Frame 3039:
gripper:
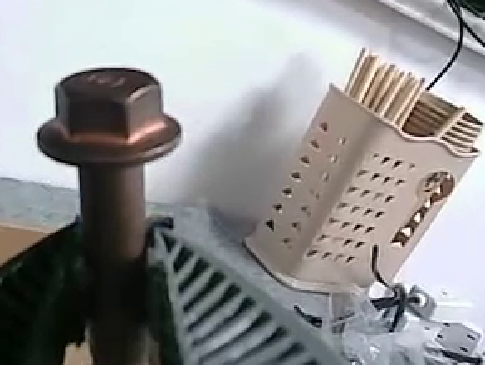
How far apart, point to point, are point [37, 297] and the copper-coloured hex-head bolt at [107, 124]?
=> 27 millimeters
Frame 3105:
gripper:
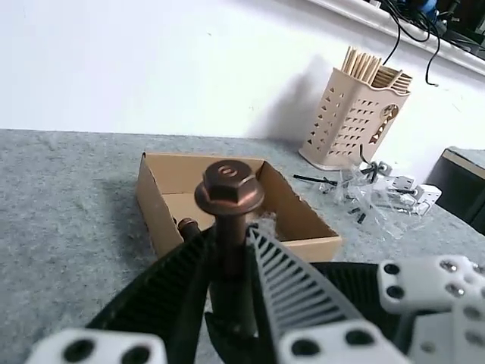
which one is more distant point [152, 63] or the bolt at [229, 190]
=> Point [152, 63]
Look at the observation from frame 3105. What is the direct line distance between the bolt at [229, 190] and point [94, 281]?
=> 195 millimeters
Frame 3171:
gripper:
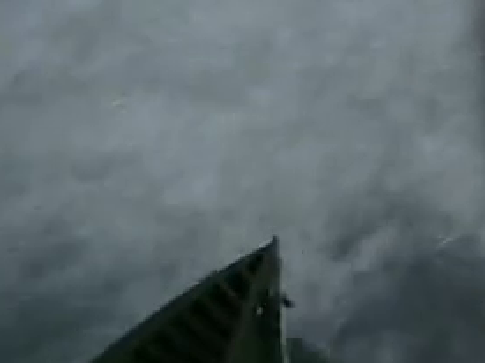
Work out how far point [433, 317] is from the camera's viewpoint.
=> 232 millimeters
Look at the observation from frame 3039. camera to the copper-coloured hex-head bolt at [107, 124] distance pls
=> 105 millimeters
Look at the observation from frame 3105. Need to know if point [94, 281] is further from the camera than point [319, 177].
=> Nope
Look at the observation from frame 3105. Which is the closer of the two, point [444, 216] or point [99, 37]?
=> Point [99, 37]
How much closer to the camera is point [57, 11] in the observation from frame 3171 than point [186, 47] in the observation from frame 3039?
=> 300 millimeters
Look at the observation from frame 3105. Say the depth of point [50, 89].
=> 398 millimeters
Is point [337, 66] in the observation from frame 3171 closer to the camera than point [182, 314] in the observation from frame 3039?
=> Nope
